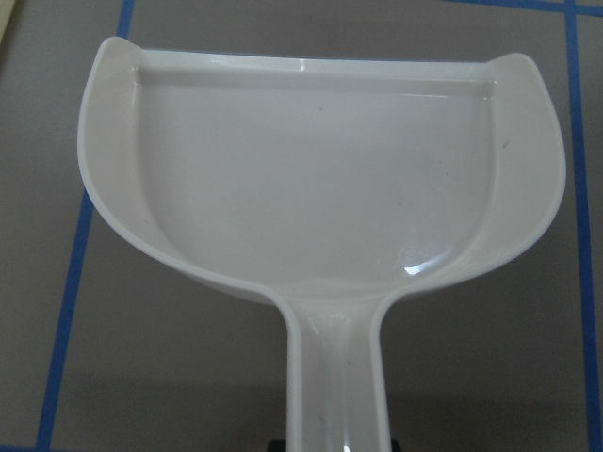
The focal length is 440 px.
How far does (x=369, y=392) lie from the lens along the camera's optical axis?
0.13m

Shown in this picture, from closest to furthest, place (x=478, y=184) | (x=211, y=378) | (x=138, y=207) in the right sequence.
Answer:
(x=138, y=207) < (x=478, y=184) < (x=211, y=378)

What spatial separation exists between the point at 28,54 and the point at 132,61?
0.19 m

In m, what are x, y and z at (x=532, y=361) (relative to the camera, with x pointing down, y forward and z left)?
(0.100, 0.329, -0.174)

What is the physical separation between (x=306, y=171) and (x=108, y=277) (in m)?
0.19

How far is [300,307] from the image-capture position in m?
0.15

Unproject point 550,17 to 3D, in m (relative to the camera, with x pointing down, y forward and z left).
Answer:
(-0.189, 0.390, -0.223)

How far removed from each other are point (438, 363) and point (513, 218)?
0.537 feet

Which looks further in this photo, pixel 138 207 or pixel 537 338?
pixel 537 338

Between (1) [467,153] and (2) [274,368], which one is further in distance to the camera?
(2) [274,368]

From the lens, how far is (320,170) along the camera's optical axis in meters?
0.24

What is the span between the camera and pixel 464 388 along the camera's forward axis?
32.4 centimetres

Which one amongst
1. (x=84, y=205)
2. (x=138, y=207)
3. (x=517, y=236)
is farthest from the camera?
(x=84, y=205)

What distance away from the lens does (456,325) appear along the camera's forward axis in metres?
0.33

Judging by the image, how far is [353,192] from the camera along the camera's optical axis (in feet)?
0.78

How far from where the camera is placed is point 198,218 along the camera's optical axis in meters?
0.23

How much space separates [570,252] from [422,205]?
18.8 centimetres

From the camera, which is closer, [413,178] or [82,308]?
[413,178]

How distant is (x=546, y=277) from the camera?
13.47 inches

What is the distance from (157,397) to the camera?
0.32 m

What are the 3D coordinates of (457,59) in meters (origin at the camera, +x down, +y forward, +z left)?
(-0.146, 0.379, -0.135)

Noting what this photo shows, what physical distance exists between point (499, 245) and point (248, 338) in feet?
0.65

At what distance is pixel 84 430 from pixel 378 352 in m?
0.27
